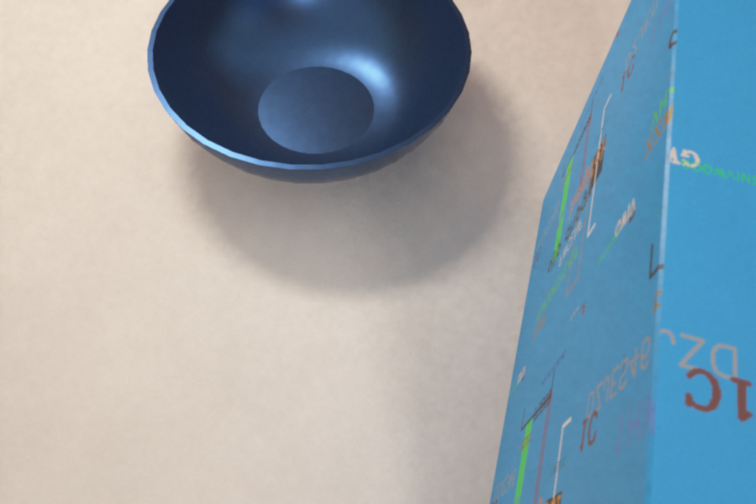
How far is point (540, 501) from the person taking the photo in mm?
203

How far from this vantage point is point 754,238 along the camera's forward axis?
15.0 cm

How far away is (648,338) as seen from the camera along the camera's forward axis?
141mm

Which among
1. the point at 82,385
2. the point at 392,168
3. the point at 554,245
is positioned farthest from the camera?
the point at 392,168

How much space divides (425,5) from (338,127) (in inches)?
3.73

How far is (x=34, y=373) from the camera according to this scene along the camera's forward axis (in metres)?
0.328

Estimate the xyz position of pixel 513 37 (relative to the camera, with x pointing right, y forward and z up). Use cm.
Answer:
(9.7, 46.2, 15.4)

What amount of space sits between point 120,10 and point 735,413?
1.541ft

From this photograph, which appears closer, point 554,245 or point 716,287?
point 716,287

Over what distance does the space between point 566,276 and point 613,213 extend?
5.6 cm

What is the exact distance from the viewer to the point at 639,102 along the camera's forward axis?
0.205 metres

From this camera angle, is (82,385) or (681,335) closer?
(681,335)

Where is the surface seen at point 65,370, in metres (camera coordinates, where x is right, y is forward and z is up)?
(-0.159, 0.329, -0.060)

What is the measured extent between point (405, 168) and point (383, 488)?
0.190 metres

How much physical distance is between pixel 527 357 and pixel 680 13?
0.164 metres

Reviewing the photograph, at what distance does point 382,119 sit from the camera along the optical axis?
0.413 m

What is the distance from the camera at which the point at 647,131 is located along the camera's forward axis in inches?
7.33

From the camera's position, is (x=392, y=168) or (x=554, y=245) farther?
(x=392, y=168)

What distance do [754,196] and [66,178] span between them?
1.196 ft

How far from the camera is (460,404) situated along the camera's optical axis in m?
0.326

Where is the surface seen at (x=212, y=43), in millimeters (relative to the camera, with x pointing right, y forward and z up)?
(-106, 412, 133)

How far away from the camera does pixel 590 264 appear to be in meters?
0.218

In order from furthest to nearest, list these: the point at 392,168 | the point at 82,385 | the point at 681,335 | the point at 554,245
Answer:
1. the point at 392,168
2. the point at 82,385
3. the point at 554,245
4. the point at 681,335
